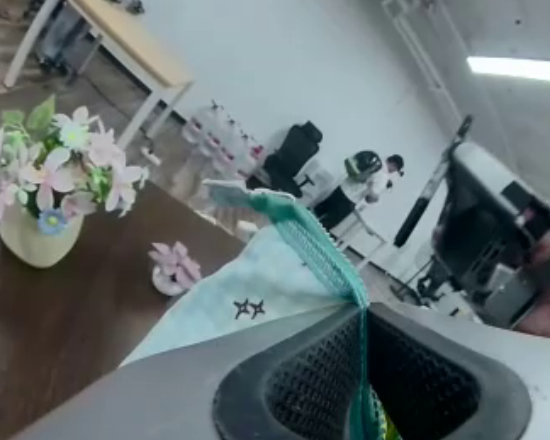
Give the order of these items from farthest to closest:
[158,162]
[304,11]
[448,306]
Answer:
[448,306]
[304,11]
[158,162]

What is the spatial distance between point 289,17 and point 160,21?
1.575m

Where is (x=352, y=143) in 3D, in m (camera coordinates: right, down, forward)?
(1.110, -1.133, 3.559)

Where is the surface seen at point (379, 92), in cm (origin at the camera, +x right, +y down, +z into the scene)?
(143.0, -184.8, 318.1)

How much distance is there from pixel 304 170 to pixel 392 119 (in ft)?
5.241

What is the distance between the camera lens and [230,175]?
3.021 m

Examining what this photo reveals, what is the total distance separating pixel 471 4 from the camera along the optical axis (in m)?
1.834

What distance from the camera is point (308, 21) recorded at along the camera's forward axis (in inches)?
105.16

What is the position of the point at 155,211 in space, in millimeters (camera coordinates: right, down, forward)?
(-276, -15, 607)

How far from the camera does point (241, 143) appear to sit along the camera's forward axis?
9.759ft

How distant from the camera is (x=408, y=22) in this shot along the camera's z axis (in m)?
2.412

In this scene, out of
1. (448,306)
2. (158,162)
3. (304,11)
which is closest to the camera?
(158,162)

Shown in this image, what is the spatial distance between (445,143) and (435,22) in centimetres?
211.6

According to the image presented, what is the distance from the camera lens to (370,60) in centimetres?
294.0

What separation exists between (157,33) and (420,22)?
3.433m

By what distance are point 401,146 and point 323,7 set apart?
7.933 ft

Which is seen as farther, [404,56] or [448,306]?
[448,306]

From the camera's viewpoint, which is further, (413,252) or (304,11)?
(413,252)

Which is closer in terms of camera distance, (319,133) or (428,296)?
(319,133)

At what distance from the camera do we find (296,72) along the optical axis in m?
3.012

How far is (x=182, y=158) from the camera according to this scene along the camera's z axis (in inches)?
105.49

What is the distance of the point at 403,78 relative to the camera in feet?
10.103

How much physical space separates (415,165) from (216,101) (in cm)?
329.6
